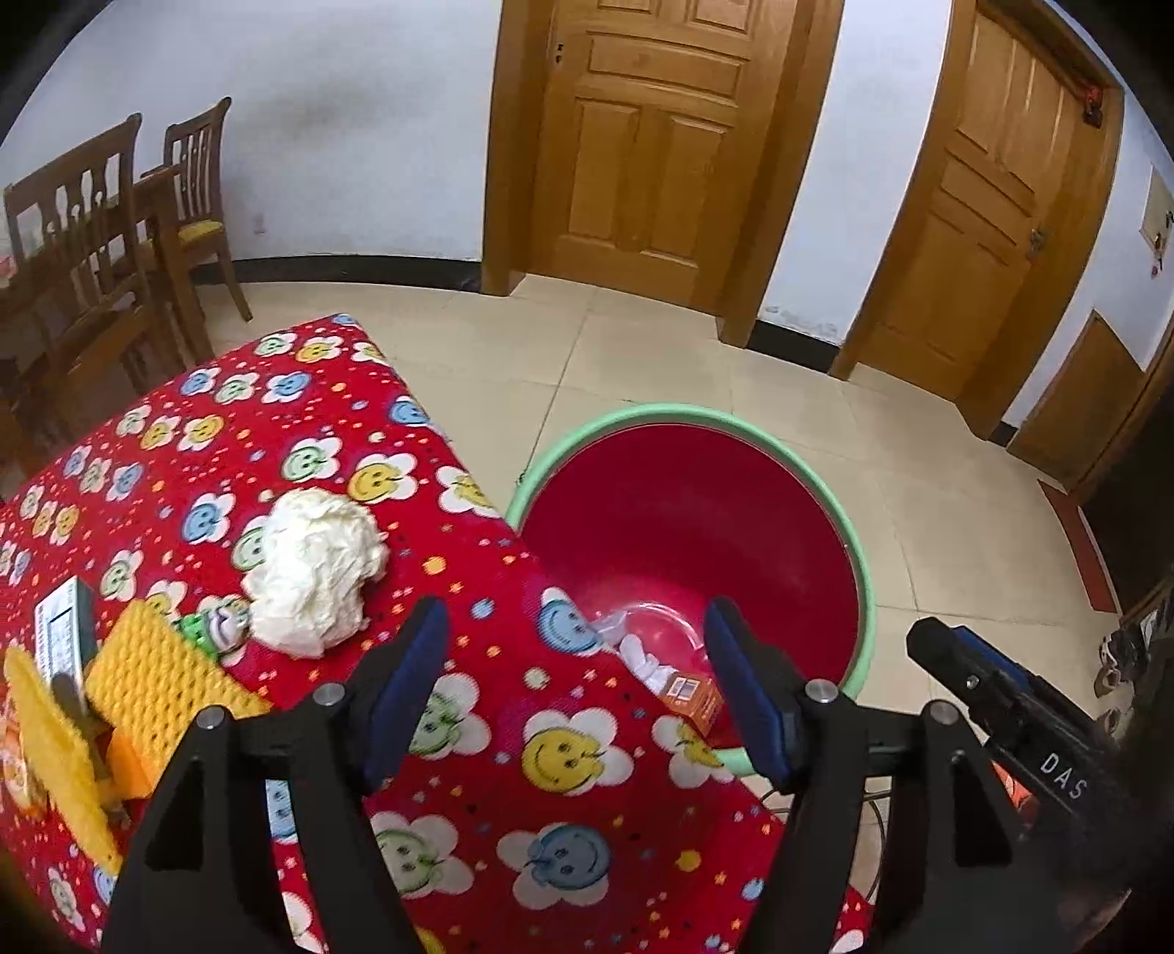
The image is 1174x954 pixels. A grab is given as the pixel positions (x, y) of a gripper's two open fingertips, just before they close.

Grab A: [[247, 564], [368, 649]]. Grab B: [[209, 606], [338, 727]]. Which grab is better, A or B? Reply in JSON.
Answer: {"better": "A", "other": "slips"}

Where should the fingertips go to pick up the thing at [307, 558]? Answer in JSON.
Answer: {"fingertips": [[236, 594], [404, 547]]}

